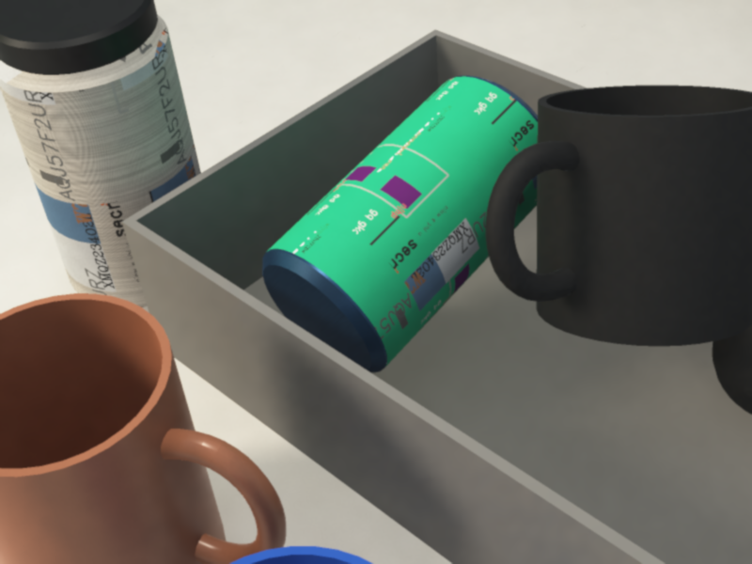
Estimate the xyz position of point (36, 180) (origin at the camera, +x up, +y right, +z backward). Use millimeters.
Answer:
(46, -153, -484)

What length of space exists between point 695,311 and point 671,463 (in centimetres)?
8.0

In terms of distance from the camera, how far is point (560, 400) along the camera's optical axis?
45.6cm

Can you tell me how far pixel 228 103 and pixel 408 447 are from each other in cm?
34.0

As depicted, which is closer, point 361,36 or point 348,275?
point 348,275

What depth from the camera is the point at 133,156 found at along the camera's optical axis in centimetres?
46.5

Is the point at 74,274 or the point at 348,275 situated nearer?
the point at 348,275

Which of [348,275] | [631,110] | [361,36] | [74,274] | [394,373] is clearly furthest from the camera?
[361,36]

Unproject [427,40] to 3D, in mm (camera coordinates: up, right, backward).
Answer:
(122, 26, -547)

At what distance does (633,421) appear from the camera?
0.44m

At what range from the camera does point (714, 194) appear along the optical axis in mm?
365

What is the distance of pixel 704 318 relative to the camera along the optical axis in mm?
378

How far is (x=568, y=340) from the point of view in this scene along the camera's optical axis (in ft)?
1.58

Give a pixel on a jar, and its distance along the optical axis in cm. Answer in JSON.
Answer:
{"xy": [96, 125], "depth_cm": 44.9}

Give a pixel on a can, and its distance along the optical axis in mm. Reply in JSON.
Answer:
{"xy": [402, 224], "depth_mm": 413}

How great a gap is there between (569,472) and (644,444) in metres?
0.03

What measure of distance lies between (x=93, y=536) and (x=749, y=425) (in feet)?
0.86

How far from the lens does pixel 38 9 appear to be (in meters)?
0.45

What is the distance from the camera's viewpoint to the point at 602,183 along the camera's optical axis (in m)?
0.37
